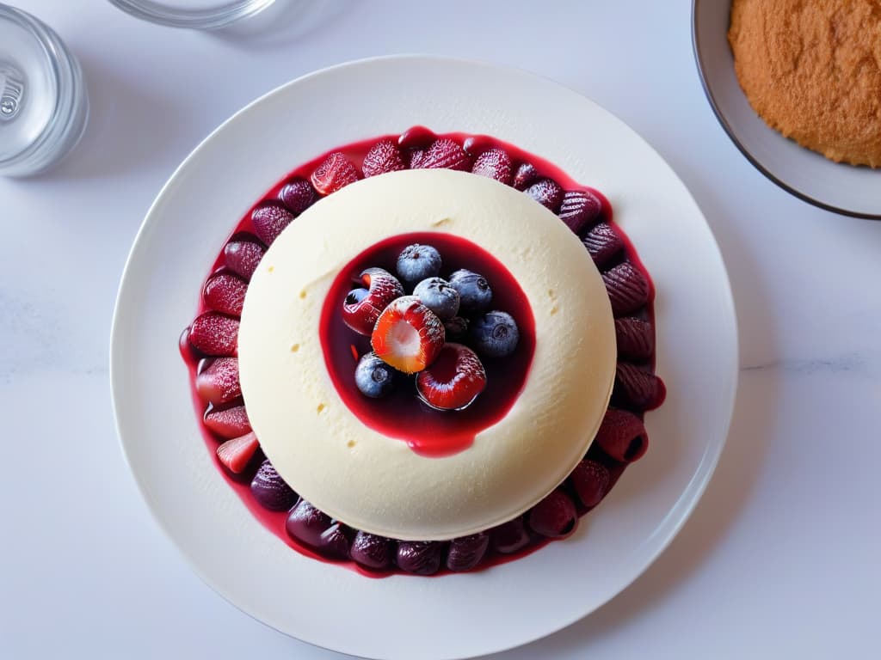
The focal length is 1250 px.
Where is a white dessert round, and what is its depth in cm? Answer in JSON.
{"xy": [390, 463], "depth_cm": 46.1}
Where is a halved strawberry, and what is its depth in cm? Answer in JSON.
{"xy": [408, 335], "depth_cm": 42.9}
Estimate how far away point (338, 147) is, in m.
0.551
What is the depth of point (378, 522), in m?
0.476
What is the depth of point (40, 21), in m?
0.572
